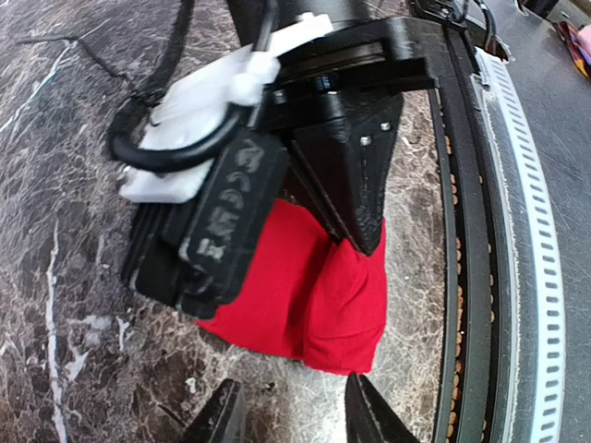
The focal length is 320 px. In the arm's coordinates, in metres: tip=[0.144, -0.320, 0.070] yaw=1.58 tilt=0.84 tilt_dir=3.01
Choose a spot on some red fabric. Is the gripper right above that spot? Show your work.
Red fabric: pixel (310, 305)
Going straight down, the gripper lands at: (275, 375)
Offset right in the image: about 0.014 m
Offset up in the image: about 0.033 m
Image right, in the arm's axes = (cos(yaw), sin(yaw)) = (cos(1.58), sin(1.58)) = (-0.009, 1.000)
Image up, in the arm's axes = (-sin(yaw), cos(yaw)) = (-1.000, -0.009)
Move = offset right * image right + offset up * image up = 0.014 * (-0.009, 1.000) + 0.033 * (-1.000, -0.009) = (-0.033, 0.014) m
New position = tip + move = (0.144, -0.320) + (-0.033, 0.014) = (0.111, -0.306) m
Distance to move = sqrt((-0.033)^2 + 0.014^2) = 0.036 m
Lined up (within 0.02 m)? 0.036 >= 0.02, so no
